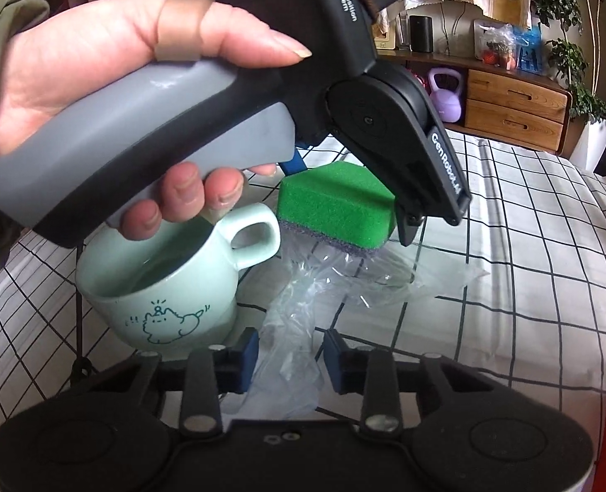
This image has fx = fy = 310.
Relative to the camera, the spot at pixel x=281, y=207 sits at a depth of 19 centimetres.
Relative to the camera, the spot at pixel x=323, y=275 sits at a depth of 21 centimetres.
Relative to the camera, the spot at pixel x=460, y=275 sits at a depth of 20 centimetres.
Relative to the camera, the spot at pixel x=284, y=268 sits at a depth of 22 centimetres.
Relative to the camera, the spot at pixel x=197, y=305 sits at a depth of 14 centimetres.
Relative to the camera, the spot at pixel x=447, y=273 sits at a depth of 20 centimetres.
